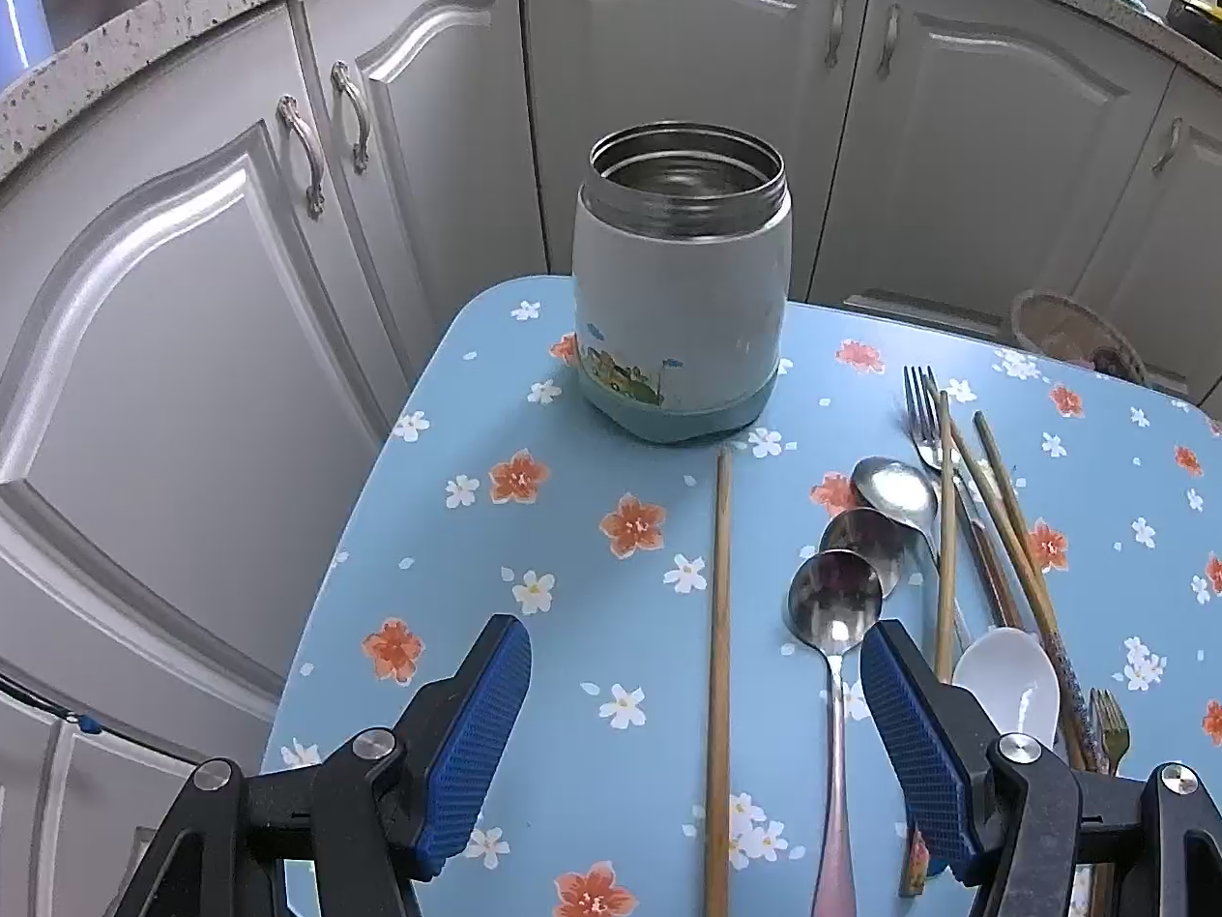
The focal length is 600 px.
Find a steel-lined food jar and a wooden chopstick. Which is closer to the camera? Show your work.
Steel-lined food jar: at (682, 231), depth ~ 20.6 cm
Wooden chopstick: at (713, 882), depth ~ 18.4 cm
Compare the depths: 18.4 < 20.6
Closer: wooden chopstick
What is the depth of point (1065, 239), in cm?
76.5
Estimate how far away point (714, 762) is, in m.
0.21
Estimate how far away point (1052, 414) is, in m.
0.33
